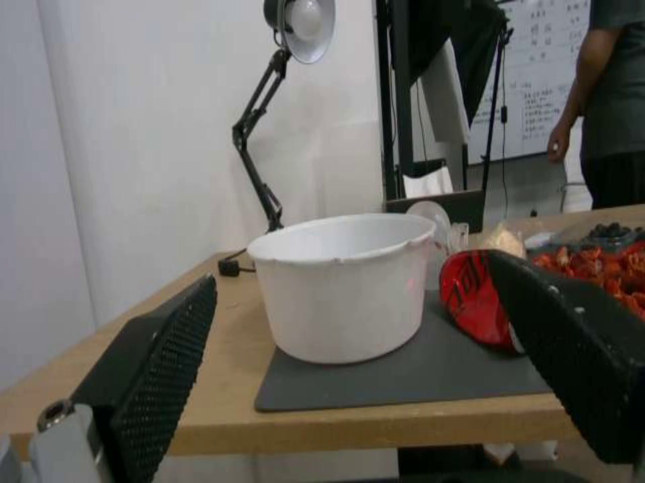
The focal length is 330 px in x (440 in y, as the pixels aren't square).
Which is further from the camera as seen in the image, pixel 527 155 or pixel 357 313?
pixel 527 155

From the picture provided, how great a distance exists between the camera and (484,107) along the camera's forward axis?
245.1cm

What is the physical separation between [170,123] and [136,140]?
4.30 inches

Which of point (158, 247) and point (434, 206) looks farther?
point (158, 247)

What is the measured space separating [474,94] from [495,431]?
132.1 cm

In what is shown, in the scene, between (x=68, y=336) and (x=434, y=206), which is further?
(x=68, y=336)

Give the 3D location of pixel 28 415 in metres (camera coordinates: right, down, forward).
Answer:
(-0.288, 0.121, 0.320)

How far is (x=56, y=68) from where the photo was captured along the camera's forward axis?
35.86 inches

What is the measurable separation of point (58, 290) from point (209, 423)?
0.860 m

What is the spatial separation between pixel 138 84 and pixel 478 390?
995 mm

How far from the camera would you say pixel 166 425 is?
85 mm

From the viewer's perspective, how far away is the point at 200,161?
91.6 centimetres

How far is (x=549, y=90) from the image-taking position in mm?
2403

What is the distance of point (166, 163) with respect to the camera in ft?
3.032

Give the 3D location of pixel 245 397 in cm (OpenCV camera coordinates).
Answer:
(-7.0, 10.2, 30.3)

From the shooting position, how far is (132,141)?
92.3 centimetres

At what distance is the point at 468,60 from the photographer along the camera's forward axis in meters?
1.313

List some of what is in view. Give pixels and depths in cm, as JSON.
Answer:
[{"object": "counter", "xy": [222, 408], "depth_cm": 29.3}]
